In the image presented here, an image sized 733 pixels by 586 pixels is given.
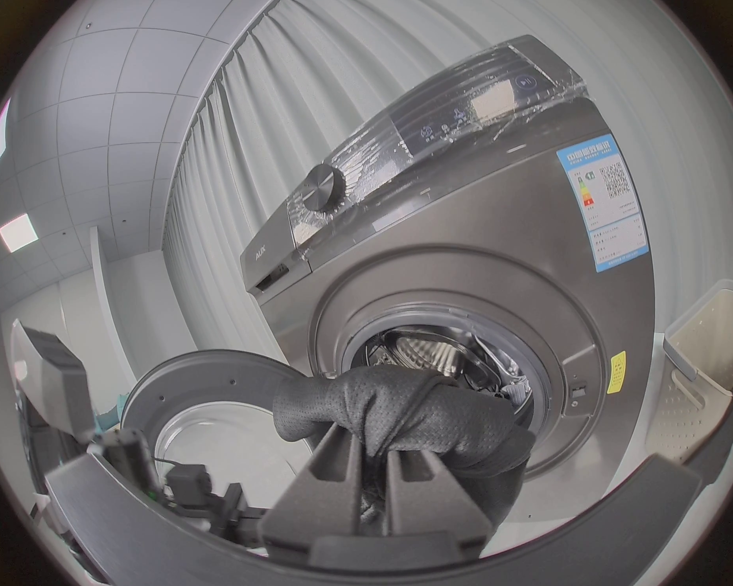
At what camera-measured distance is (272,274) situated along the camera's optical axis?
1.105 ft

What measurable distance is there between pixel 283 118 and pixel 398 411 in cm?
131.3

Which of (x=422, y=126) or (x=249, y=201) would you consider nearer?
(x=422, y=126)

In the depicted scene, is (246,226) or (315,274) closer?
(315,274)

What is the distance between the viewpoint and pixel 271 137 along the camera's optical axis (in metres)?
0.894

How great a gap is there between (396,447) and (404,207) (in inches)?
7.59

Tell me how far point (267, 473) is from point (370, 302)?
1.115 feet

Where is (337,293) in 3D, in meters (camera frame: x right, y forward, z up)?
(-0.041, 0.287, 0.000)

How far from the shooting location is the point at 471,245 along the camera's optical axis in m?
0.174

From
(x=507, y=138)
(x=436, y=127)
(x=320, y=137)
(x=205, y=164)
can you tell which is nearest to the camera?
(x=507, y=138)

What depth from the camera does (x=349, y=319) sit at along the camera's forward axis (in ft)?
0.969

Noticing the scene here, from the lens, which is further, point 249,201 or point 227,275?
point 227,275

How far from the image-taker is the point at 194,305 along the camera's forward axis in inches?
89.88

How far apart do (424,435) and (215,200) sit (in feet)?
6.269

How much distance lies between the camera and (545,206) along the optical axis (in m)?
0.129

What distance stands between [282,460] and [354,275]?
0.335 meters

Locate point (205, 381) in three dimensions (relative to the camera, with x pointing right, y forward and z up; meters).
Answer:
(-0.257, 0.257, -0.140)

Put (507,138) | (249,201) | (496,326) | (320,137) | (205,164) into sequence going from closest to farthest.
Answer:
1. (507,138)
2. (496,326)
3. (320,137)
4. (249,201)
5. (205,164)

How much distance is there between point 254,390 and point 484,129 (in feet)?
1.443

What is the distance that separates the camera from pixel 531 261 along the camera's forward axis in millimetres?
150

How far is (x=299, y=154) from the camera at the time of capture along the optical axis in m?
0.845

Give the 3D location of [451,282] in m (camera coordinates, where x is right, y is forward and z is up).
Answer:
(0.088, 0.203, 0.011)

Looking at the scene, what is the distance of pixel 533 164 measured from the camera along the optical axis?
0.122 meters
